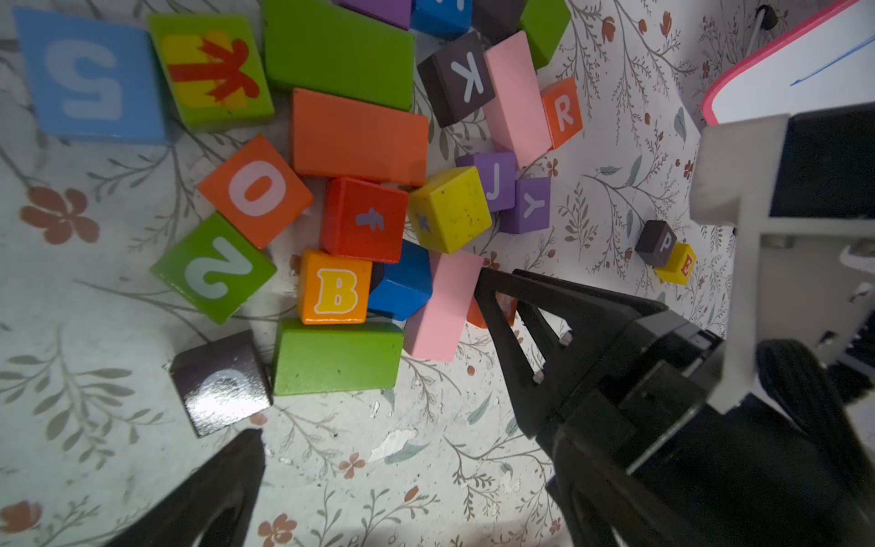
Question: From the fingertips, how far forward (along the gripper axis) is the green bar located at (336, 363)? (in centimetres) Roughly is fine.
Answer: 5 centimetres

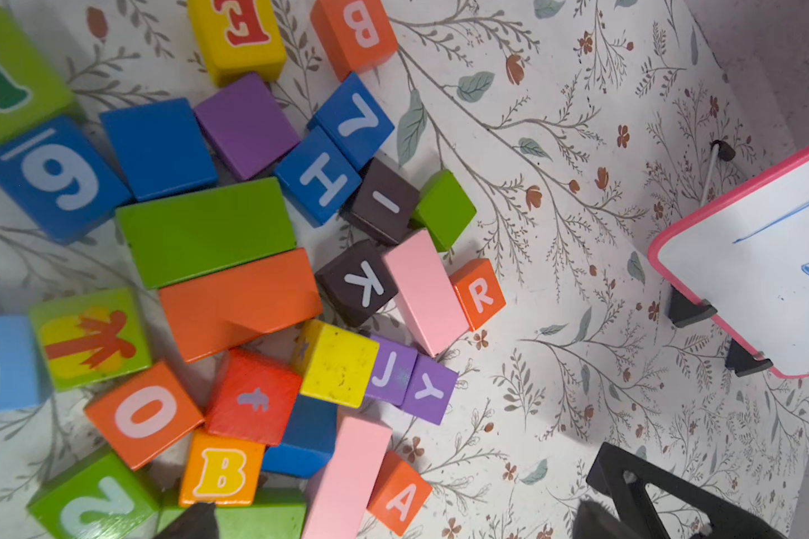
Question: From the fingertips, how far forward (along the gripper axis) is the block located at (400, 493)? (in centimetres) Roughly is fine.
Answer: 8 centimetres

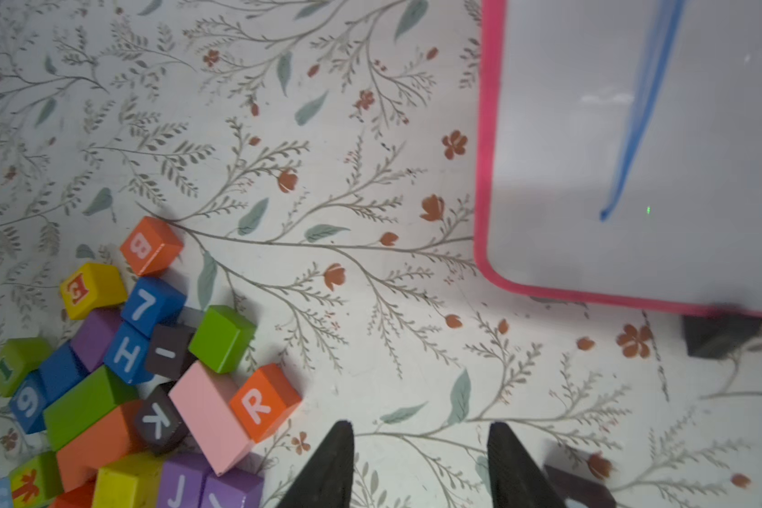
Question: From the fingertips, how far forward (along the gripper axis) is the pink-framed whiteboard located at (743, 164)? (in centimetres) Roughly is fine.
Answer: 3 centimetres

